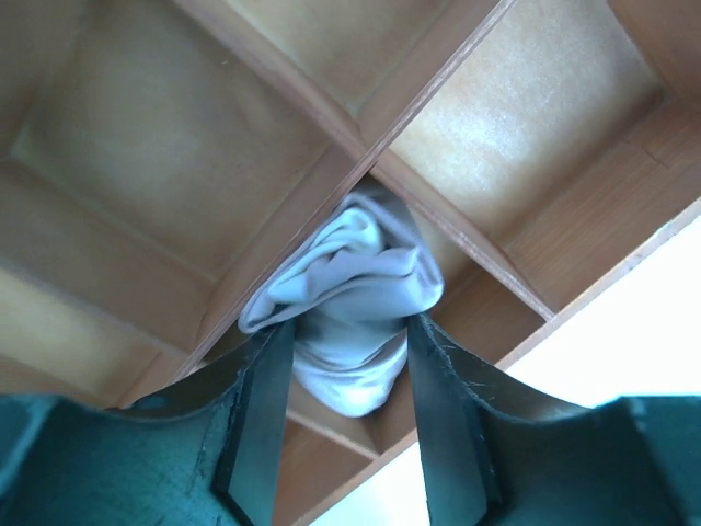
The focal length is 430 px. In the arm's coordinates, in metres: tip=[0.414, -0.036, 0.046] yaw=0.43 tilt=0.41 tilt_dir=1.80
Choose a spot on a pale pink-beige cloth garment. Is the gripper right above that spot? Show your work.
Pale pink-beige cloth garment: pixel (364, 273)
Spot straight below the gripper: (348, 317)
Offset right in the image ≈ 0.003 m
Offset up in the image ≈ 0.024 m
Image right, in the arm's axes = (cos(yaw), sin(yaw)) = (cos(0.43), sin(0.43)) = (0.909, 0.417)
Image up, in the arm's axes = (-sin(yaw), cos(yaw)) = (-0.417, 0.909)
Move = offset right * image right + offset up * image up = 0.003 * (0.909, 0.417) + 0.024 * (-0.417, 0.909) = (-0.007, 0.023) m
Target = tip + move = (0.414, -0.036) + (-0.007, 0.023) = (0.407, -0.013) m
Length of the move = sqrt((-0.007)^2 + 0.023^2) = 0.024 m
Lined up (within 0.02 m)? 0.024 >= 0.02, so no
